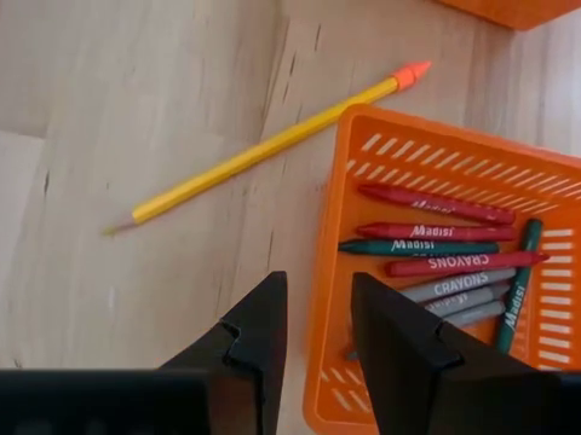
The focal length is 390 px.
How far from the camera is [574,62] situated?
0.248m

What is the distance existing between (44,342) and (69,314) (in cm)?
1.4

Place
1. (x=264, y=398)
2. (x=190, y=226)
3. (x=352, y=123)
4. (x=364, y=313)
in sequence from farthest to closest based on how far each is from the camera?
(x=190, y=226), (x=352, y=123), (x=364, y=313), (x=264, y=398)

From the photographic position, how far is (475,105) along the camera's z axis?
0.225 m

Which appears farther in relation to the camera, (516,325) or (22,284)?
(516,325)

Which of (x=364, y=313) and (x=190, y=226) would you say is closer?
(x=364, y=313)

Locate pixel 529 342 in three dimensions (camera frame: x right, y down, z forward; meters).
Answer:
(0.127, 0.067, 0.209)

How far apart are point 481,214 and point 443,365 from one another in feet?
0.543

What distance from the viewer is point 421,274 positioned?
19.5 cm

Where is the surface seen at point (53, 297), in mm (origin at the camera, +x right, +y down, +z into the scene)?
(-98, 33, 161)

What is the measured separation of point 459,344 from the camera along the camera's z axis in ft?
0.219

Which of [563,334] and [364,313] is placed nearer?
[364,313]

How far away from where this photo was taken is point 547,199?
0.643 ft

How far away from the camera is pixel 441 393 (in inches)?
2.35

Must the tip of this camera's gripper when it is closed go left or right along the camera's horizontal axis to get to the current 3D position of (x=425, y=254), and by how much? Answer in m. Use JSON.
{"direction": "right", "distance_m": 0.057}

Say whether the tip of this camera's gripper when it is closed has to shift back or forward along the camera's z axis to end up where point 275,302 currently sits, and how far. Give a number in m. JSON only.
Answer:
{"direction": "back", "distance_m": 0.025}

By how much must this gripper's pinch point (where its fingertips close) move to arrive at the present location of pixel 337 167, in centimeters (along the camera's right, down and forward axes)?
(0.7, -3.7, 3.1)

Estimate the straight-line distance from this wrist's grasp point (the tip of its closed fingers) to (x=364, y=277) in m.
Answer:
0.012

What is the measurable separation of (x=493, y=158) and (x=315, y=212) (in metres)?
0.081

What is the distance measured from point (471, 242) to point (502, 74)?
10.7cm

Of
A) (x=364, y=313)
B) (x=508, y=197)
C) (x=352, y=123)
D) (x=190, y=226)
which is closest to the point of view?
(x=364, y=313)

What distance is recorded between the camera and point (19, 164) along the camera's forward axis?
166 mm

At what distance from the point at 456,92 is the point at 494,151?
0.078 m

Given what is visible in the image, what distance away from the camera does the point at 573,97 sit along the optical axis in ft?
0.799

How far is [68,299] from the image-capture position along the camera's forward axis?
0.163 meters

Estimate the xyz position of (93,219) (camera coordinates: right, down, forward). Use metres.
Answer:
(-0.085, 0.001, 0.170)

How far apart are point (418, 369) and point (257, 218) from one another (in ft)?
0.420
